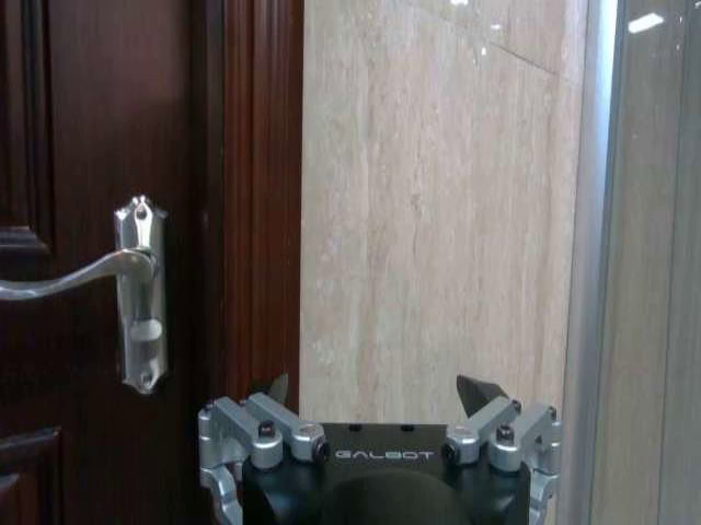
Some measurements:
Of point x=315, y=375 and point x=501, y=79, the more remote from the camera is point x=501, y=79.
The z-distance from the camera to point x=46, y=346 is 31.1 centimeters.
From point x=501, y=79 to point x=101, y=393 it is 52.8 centimeters.
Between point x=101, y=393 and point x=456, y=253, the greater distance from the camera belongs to point x=456, y=253.
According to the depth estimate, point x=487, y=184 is 46.0 centimeters from the camera.
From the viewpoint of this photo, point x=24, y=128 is 29.6 centimeters away.
